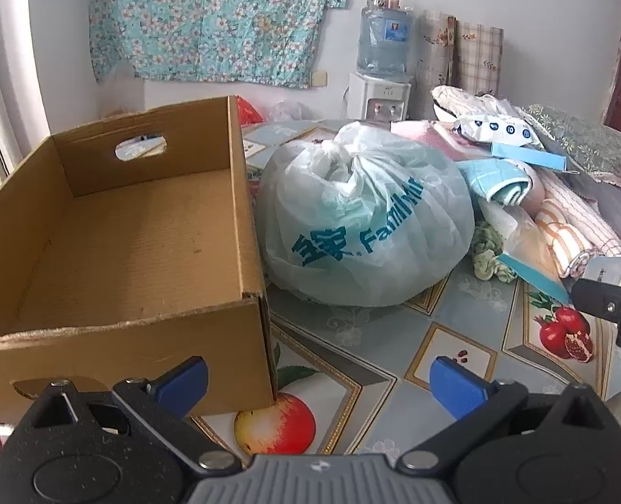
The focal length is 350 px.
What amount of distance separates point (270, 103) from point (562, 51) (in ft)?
6.964

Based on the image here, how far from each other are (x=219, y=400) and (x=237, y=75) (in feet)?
6.224

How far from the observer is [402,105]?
67.77 inches

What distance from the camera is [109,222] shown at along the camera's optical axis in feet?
1.292

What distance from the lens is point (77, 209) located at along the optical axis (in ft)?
1.380

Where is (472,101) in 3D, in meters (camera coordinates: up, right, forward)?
(0.341, 0.354, 0.656)

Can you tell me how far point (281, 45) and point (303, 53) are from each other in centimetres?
12.8

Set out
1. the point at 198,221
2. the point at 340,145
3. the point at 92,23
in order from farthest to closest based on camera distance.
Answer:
the point at 92,23, the point at 198,221, the point at 340,145

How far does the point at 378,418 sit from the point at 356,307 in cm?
10.4

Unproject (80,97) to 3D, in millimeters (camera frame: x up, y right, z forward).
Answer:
(842, -1219, 1400)

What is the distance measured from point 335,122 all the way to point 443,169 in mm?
410

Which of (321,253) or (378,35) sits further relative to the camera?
(378,35)

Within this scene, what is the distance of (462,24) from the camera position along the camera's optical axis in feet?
4.952

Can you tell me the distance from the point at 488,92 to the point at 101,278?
2.113 m

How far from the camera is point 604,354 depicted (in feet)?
0.817

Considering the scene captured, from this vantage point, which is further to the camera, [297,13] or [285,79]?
[285,79]

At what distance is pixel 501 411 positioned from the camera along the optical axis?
0.234ft

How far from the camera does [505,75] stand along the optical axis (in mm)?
1798

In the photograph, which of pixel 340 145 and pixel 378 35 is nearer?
pixel 340 145

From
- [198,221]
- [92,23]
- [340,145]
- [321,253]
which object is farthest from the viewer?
[92,23]

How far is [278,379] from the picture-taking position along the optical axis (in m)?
0.246

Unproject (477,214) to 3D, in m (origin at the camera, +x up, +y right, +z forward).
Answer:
(0.045, 0.190, 0.360)

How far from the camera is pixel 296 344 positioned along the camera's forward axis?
0.269 m
